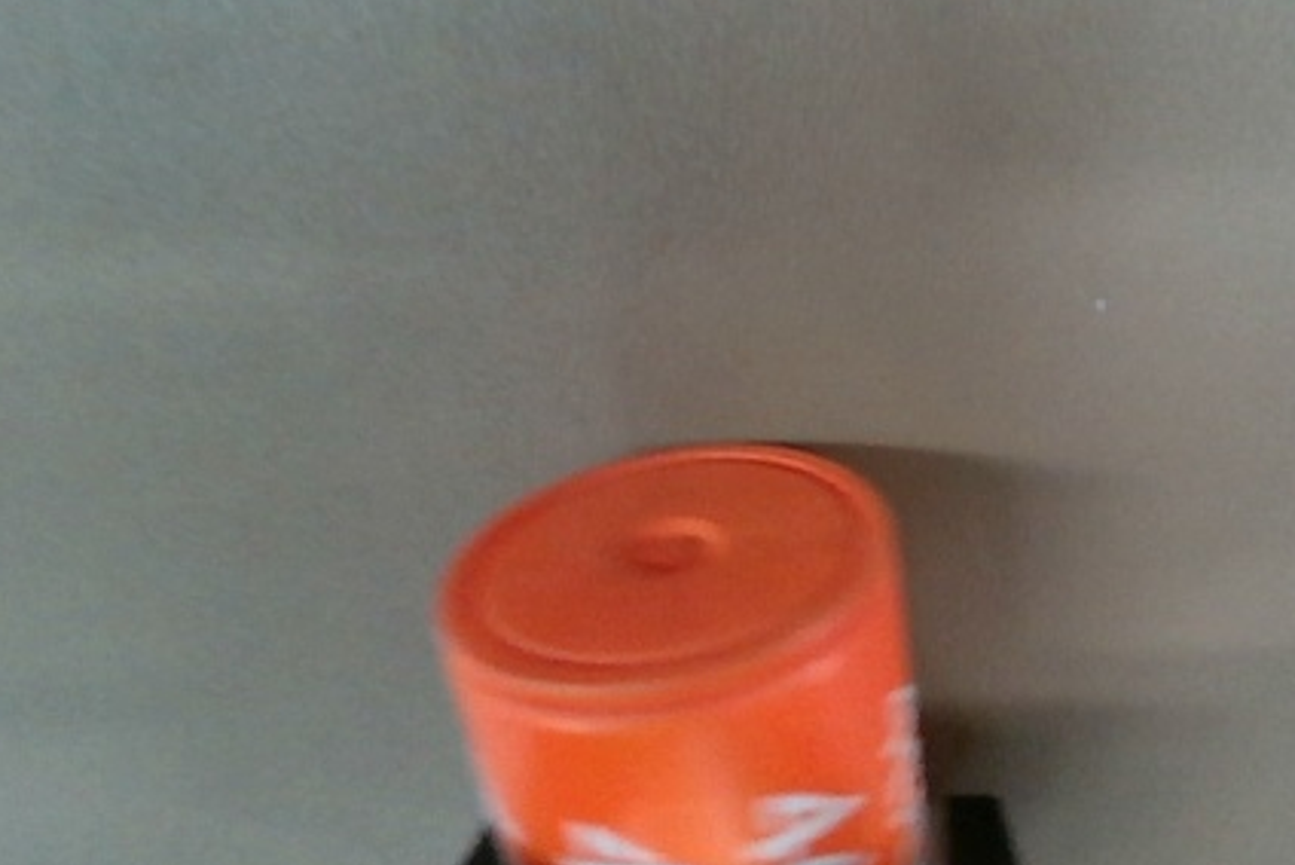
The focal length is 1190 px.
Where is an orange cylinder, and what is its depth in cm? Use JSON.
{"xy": [676, 655], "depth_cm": 10.7}
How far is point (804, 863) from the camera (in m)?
0.11
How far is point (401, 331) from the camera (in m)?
0.14
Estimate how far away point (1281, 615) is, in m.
0.14
